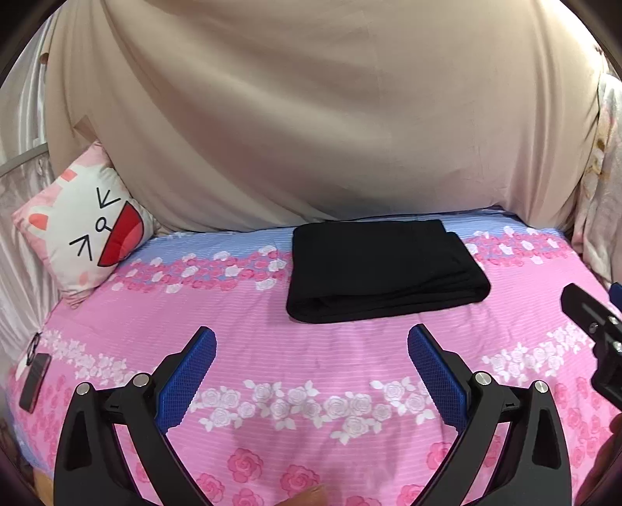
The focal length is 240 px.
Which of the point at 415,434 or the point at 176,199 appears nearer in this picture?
the point at 415,434

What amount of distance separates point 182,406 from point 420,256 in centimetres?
31.3

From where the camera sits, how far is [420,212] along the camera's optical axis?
0.47 metres

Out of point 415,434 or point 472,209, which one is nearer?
point 415,434

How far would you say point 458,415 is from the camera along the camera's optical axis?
5.8 centimetres

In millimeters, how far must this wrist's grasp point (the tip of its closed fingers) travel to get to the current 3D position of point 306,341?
166

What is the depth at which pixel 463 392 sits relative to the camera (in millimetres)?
61

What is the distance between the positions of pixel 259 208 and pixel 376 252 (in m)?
0.29

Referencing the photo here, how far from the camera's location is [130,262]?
50.8cm

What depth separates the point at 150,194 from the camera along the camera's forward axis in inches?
19.56

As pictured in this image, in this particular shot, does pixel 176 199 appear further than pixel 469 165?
Yes

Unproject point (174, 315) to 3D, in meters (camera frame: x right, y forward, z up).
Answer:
(-0.223, 0.342, -0.088)

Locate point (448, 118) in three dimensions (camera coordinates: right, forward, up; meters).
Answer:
(0.224, 0.297, 0.233)

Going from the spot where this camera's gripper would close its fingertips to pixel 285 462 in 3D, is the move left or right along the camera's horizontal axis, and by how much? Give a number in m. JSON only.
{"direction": "left", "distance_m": 0.023}

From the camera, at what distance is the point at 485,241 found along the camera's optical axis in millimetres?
408

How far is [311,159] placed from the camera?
0.39m

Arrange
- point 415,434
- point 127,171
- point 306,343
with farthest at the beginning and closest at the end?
point 127,171
point 306,343
point 415,434

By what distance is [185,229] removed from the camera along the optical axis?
58.0 centimetres

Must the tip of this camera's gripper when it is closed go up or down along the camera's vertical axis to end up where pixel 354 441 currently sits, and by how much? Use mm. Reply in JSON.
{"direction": "down", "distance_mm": 131}

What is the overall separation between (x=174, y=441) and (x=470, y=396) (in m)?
0.27

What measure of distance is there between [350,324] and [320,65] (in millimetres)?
357

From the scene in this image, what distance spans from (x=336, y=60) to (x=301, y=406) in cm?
42.8

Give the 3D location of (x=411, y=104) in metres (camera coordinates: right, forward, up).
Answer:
(0.152, 0.287, 0.237)

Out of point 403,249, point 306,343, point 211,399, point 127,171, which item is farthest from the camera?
point 127,171

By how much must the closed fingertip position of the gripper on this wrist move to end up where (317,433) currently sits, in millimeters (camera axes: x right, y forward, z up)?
(6, 55, -127)

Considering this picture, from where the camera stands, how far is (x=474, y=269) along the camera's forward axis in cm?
28.0

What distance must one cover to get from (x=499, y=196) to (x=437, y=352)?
56.5 cm
